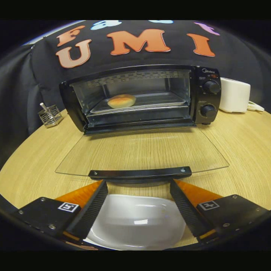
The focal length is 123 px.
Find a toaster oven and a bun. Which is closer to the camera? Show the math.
Toaster oven: at (141, 98), depth ≈ 35.8 cm
Bun: at (121, 100), depth ≈ 28.2 cm
Compare the depths: 28.2 < 35.8
Closer to the camera: bun
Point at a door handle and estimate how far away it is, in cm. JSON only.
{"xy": [139, 173], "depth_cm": 15.5}
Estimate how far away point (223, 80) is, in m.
0.304
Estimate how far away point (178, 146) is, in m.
0.241
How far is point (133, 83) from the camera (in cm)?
39.3
